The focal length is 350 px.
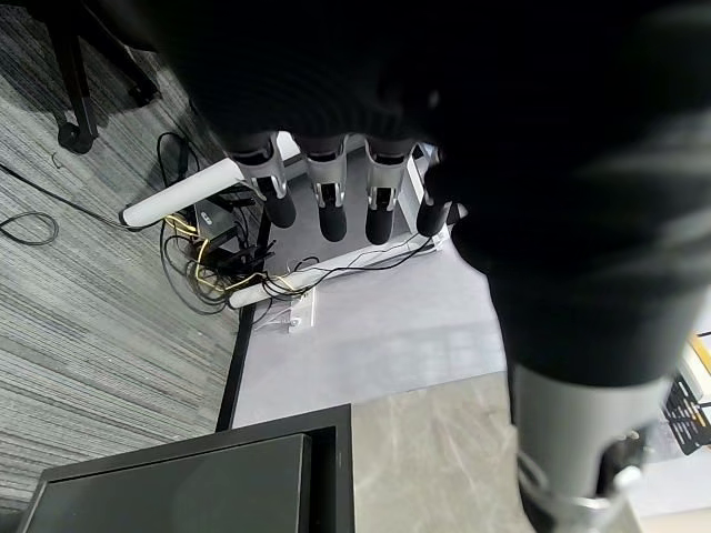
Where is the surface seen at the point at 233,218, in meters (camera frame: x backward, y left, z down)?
(-1.167, 0.427, -0.235)

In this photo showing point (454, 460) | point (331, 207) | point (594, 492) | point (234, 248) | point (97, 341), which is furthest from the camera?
point (234, 248)

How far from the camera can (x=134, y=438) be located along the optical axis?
2.342 feet

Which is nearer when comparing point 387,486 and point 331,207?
point 331,207

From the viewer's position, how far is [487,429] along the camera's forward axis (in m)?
0.255

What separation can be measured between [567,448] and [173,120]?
133.4cm

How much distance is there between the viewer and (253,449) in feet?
1.047

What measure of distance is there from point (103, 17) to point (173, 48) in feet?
2.443

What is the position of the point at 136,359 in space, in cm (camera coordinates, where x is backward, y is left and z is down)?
(-76.5, 49.2, 15.5)

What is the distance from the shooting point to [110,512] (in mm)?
331

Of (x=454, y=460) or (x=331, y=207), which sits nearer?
(x=331, y=207)

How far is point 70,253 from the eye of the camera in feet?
2.296

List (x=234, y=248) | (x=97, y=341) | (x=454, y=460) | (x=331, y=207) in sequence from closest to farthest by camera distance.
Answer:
(x=331, y=207) < (x=454, y=460) < (x=97, y=341) < (x=234, y=248)

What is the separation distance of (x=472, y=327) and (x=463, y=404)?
0.584 m

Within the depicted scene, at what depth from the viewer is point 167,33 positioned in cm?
5.3

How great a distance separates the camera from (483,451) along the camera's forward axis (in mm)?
247

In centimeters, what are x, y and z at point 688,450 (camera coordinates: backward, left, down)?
(-54.4, -51.7, 25.6)

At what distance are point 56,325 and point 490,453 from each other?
762 mm

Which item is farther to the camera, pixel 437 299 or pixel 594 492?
pixel 437 299

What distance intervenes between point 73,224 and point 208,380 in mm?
469

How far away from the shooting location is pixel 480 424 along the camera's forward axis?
258 millimetres

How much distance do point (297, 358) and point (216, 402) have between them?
0.245m

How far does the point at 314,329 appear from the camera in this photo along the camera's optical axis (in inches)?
38.46
